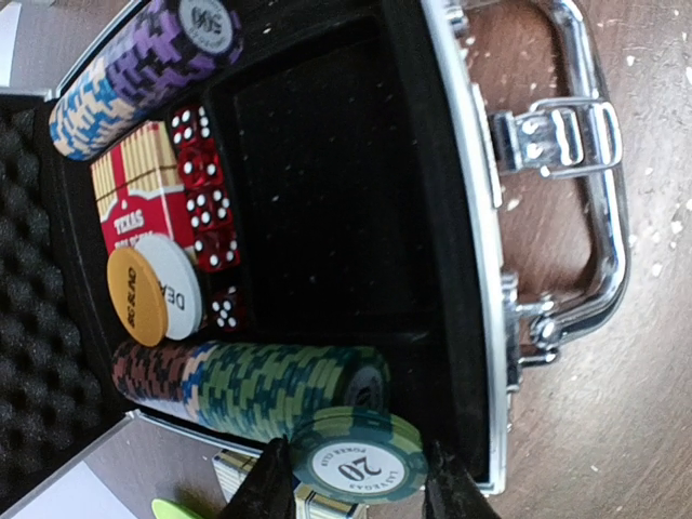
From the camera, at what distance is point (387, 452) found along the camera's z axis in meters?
0.080

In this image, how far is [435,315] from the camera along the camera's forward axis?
0.113 m

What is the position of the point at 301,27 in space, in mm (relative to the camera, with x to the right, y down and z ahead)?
(-19, -85, 106)

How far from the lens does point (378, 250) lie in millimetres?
120

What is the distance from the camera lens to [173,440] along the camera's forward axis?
242mm

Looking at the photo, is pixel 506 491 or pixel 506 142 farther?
pixel 506 491

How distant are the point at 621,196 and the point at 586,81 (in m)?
0.033

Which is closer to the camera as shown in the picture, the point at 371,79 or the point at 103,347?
the point at 371,79

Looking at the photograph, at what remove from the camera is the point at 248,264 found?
0.436 ft

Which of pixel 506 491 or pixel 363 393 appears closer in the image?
pixel 363 393

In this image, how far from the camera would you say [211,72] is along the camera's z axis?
0.358ft

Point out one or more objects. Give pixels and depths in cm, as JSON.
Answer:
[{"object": "card deck", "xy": [140, 190], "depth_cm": 13.6}]

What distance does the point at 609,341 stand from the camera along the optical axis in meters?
0.099

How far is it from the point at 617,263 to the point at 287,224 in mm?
112

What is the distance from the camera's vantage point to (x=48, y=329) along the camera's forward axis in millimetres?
151

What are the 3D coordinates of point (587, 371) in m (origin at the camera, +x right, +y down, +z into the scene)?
(0.080, 0.034, 0.105)

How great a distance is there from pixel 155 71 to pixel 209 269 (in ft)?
0.256

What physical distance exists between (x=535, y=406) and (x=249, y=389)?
103 mm
